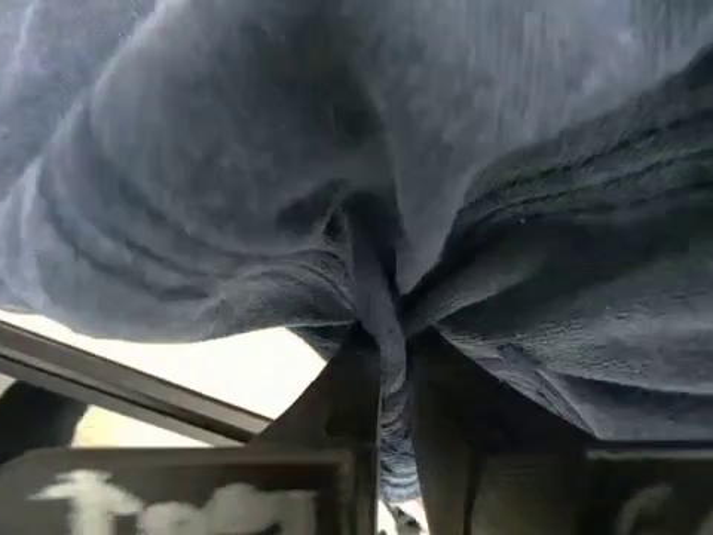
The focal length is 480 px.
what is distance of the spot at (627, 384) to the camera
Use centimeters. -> approx. 11.5 centimetres
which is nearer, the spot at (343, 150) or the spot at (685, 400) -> the spot at (343, 150)
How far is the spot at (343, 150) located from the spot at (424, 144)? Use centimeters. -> approx. 1.5 centimetres
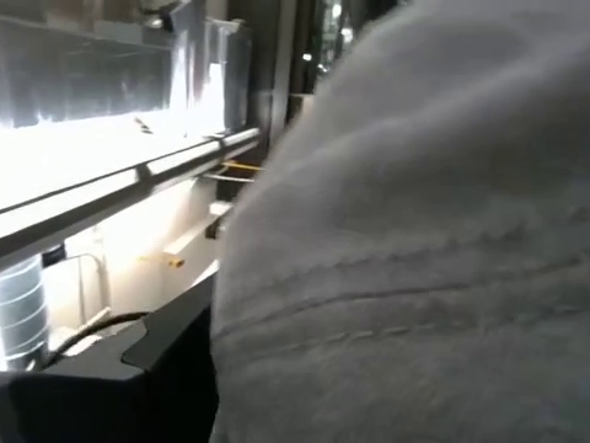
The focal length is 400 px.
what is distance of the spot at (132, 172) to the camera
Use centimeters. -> approx. 226.6 centimetres
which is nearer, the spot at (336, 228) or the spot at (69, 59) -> the spot at (336, 228)
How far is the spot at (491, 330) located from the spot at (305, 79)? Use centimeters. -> approx. 478.6 centimetres
